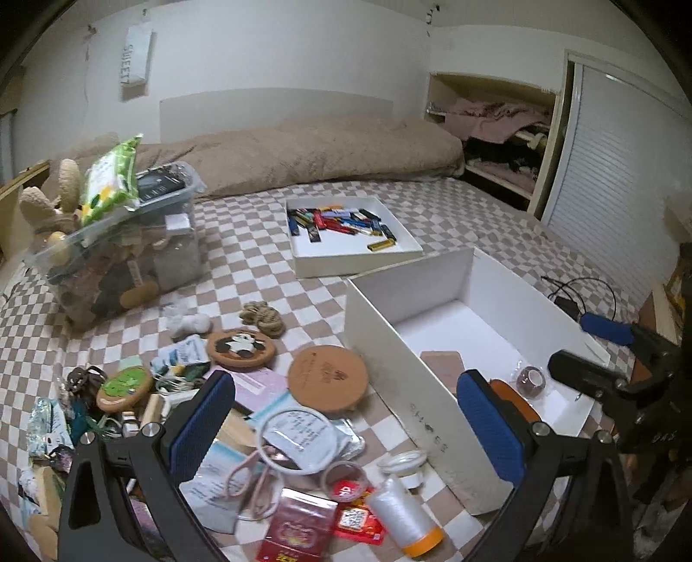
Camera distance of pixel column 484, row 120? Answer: 936 mm
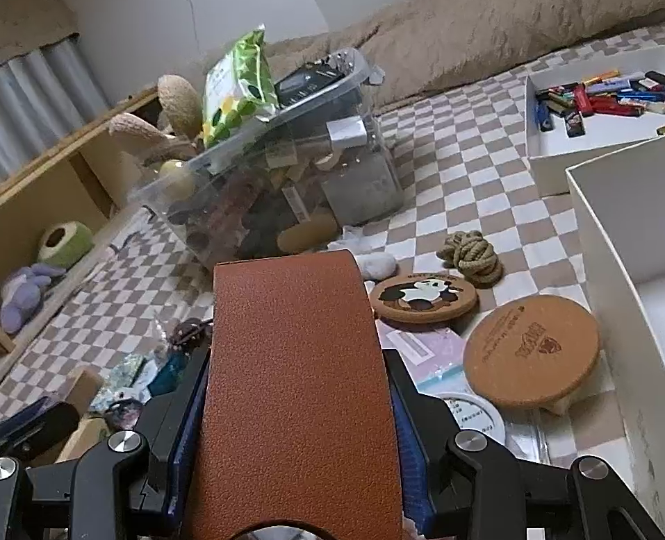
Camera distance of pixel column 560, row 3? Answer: 670 mm
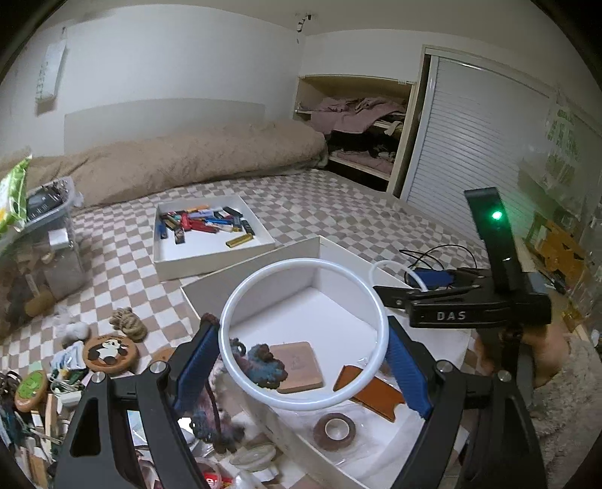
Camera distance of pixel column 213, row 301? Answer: 300 mm
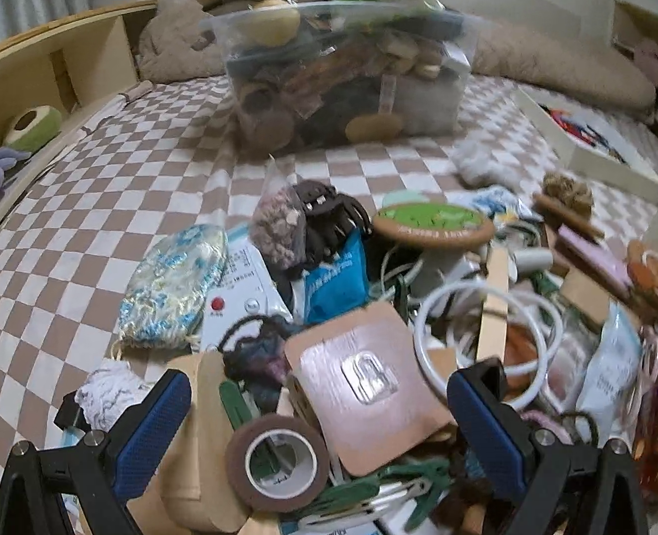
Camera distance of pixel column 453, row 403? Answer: 101 mm
